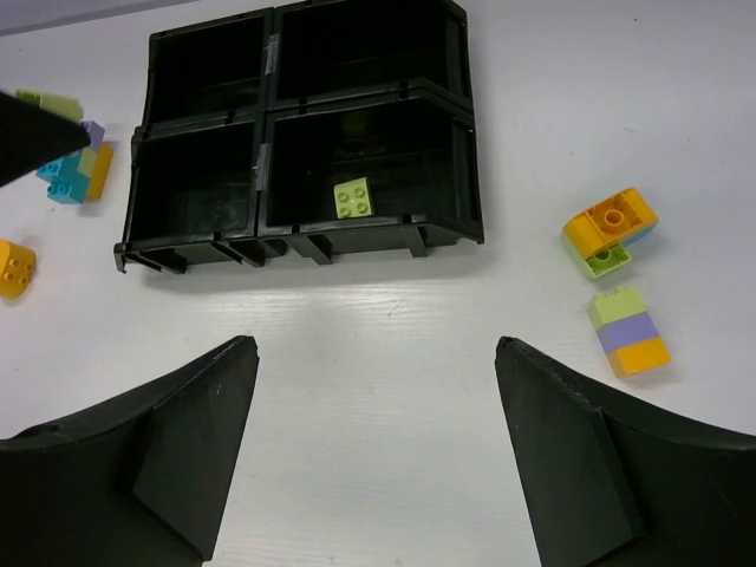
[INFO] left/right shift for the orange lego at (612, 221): right: 18.6 centimeters
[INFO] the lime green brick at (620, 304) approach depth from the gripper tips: 13.0 centimeters
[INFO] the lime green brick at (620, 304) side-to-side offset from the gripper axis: right: 18.1 centimeters
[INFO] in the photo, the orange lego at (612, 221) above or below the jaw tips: above
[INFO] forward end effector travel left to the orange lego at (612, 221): 19.3 centimeters
